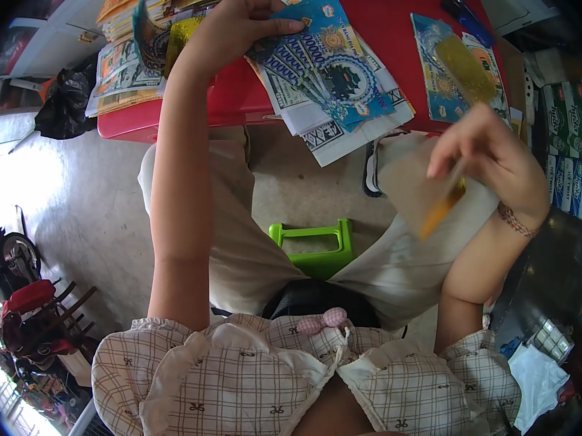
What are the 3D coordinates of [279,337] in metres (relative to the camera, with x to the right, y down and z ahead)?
(-0.013, 0.131, 0.221)

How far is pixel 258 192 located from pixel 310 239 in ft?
0.817

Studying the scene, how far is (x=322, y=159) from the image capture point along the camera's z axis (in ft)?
0.736

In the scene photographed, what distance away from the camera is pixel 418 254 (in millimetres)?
316

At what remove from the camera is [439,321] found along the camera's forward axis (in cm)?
26.3

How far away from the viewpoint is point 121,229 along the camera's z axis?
0.859 metres

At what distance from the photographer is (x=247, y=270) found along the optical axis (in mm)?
338

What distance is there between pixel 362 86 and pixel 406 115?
0.058 metres

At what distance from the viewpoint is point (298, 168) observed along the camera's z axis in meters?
0.724

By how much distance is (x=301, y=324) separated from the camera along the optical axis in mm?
214

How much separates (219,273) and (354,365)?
0.233m

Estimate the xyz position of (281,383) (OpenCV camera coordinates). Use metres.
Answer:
(-0.008, 0.139, 0.151)

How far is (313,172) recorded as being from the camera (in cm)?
72.2

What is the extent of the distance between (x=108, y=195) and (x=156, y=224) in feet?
3.382

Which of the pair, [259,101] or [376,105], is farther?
[259,101]

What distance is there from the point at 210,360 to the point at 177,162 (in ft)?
0.591

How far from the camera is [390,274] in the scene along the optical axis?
0.353 meters

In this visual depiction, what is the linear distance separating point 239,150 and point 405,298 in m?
0.381

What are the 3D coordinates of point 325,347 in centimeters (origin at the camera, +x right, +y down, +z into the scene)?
(3.5, 12.9, 19.5)
